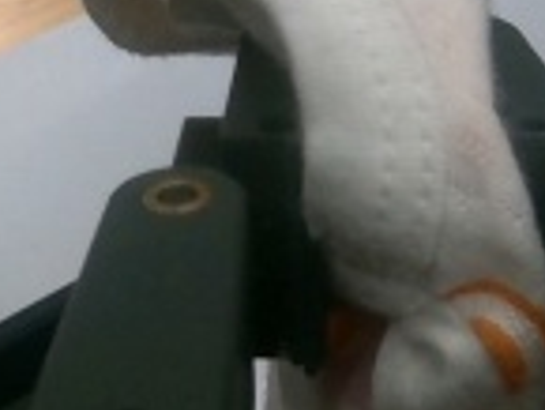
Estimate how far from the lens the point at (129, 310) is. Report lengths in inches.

2.6 in, roughly.

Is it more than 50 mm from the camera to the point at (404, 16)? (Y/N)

Y

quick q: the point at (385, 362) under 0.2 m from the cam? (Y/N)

Y

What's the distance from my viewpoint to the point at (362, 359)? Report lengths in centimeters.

It's about 8.8 cm away.

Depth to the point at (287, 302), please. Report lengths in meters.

That's 0.090 m.

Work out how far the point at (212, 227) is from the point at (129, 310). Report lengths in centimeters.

About 1.3 cm.

